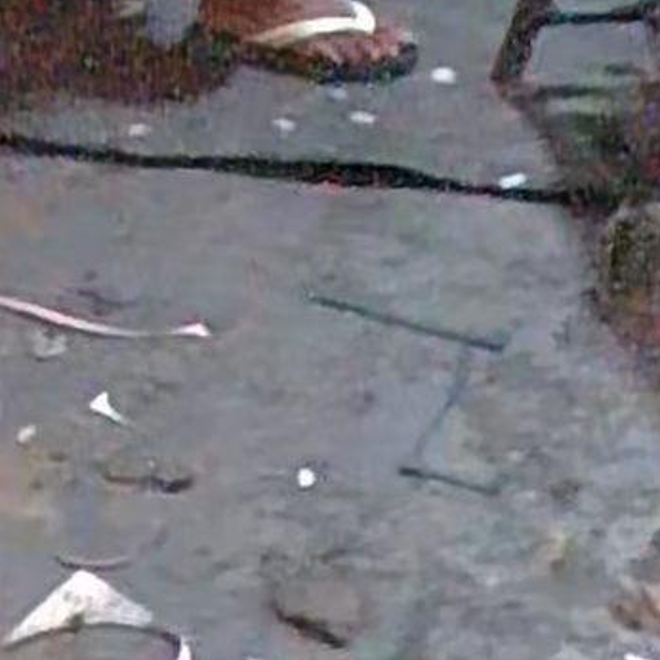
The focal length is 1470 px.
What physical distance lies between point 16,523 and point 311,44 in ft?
2.322

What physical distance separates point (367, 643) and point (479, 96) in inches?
26.24

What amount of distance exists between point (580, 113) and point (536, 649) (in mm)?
653

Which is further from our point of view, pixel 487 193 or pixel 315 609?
pixel 487 193

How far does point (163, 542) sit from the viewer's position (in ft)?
3.145

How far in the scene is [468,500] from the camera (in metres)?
0.998

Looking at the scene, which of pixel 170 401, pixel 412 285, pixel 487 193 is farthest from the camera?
pixel 487 193

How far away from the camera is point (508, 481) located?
3.323 ft

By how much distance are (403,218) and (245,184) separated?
0.151 metres

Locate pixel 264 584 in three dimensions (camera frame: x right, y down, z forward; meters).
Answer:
(-0.041, 0.158, 0.925)

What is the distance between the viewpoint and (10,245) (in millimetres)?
1242

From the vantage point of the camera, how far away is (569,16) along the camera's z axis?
4.687 ft

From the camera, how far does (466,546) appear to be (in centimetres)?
96.3

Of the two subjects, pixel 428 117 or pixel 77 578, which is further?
pixel 428 117

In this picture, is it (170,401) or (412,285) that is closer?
(170,401)

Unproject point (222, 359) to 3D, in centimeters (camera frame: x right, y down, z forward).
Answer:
(-8.3, 2.2, 113.3)

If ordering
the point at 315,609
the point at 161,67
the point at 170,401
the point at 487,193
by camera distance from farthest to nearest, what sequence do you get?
the point at 161,67
the point at 487,193
the point at 170,401
the point at 315,609

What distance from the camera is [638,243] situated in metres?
1.172

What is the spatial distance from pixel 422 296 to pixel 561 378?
0.146m

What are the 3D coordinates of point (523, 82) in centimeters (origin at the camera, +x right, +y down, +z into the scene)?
(18.3, -23.4, 138.0)

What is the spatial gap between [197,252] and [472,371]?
0.274 metres

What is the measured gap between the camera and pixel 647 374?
1.122 meters

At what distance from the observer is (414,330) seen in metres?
1.152
